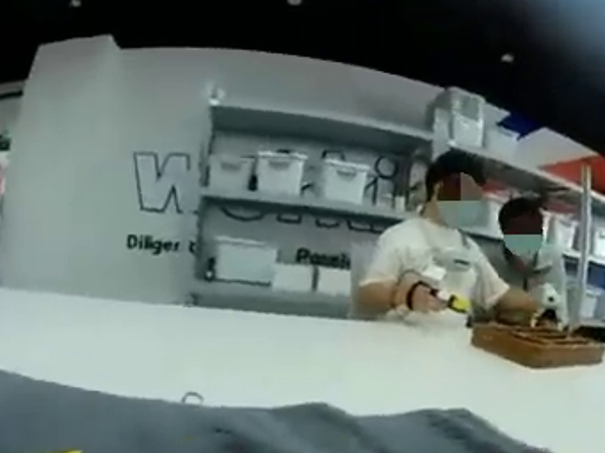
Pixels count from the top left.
[request] In three-dimensional space, how far apart are pixel <312, 382> and pixel <264, 114>? Measure in centimeters.
[reply] About 206.9 centimeters
[request] Estimate the depth separation of pixel <522, 182> relative to pixel <312, 382>. Measure in centimeters.
[reply] About 231.2 centimeters
[request] How much larger is the depth of pixel <442, 148> than that of pixel <303, 405>? Measure in centimeters.
[reply] About 199.5 centimeters
